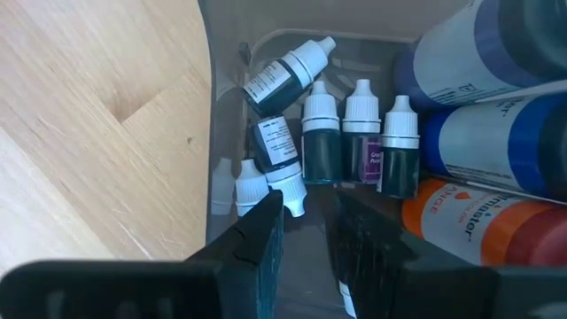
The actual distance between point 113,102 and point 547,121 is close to 17.2cm.
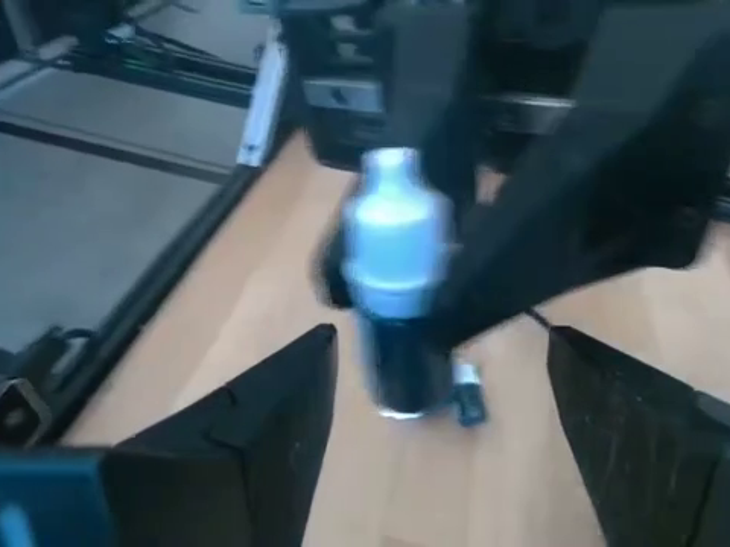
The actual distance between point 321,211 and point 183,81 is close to 26.9cm.
